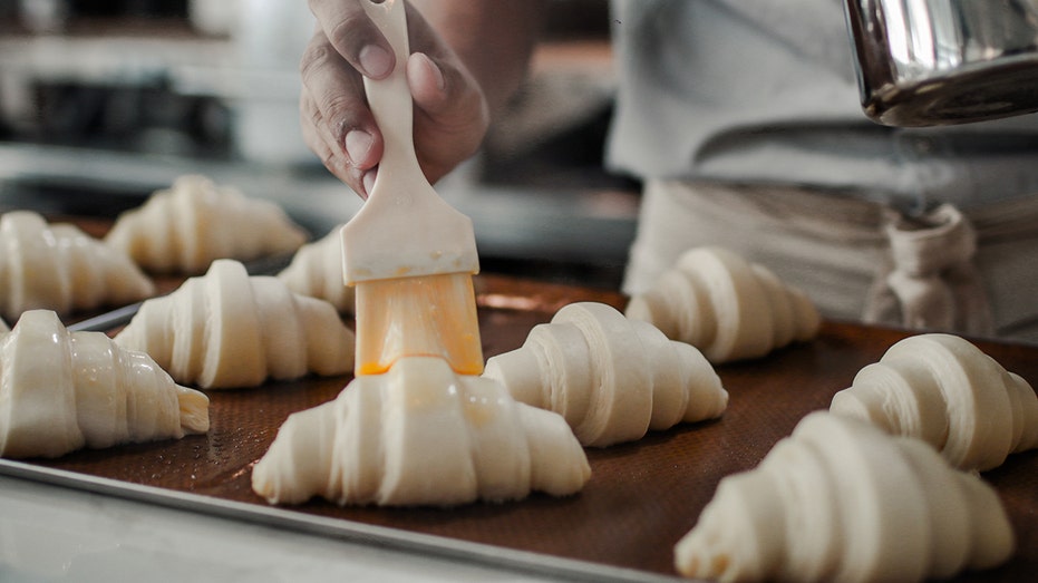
the silicone brush head @ (417, 322) further than 1.5 meters from cam
(yes/no)
Answer:
no
Given the spot at (763, 329) and the glazed croissant dough @ (419, 444), return the one farther from the camera.
Answer:
the spot at (763, 329)
Could you estimate how far the spot at (756, 230) is from the camera?
Answer:
0.888 meters
Camera-to-spot at (252, 297) range?
Answer:
0.721 meters
How far off is the silicone brush head @ (417, 322) from the glazed croissant dough @ (419, 444)?
Answer:
0.080 meters
dist the spot at (511, 476) to the spot at (763, 329)?
Answer:
0.225 meters
What's the range from the camera to the spot at (511, 476)?
Answer:
0.583 meters
